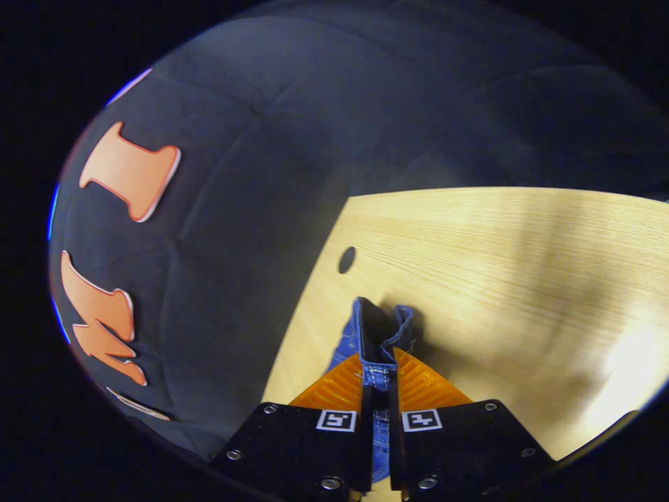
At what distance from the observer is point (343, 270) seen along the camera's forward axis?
0.374m

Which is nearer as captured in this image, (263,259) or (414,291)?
(414,291)

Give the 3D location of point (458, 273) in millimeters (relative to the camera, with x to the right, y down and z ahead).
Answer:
(109, 23, 176)

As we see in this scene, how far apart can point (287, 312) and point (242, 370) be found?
0.255 meters

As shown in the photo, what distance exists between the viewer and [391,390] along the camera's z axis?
0.078 metres

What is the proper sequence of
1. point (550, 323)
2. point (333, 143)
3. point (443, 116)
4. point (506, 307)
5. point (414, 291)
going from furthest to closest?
point (333, 143) > point (443, 116) > point (414, 291) > point (506, 307) > point (550, 323)

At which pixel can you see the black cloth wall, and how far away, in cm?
(221, 230), 41.9 cm

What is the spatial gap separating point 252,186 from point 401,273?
1.174ft

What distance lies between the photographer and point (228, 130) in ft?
1.233

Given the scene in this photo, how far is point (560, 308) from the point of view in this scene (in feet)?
0.270

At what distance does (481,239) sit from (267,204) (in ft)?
1.331

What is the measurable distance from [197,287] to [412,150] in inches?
22.24

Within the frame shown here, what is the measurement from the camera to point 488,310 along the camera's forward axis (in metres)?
0.134

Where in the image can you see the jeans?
[378, 331]

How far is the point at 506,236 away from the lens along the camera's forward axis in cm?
14.5

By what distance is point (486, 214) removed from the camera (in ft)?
0.558

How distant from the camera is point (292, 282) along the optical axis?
1.690 feet

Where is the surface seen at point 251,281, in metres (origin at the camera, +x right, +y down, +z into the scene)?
(-0.190, 0.075, 0.476)

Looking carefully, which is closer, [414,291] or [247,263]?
[414,291]
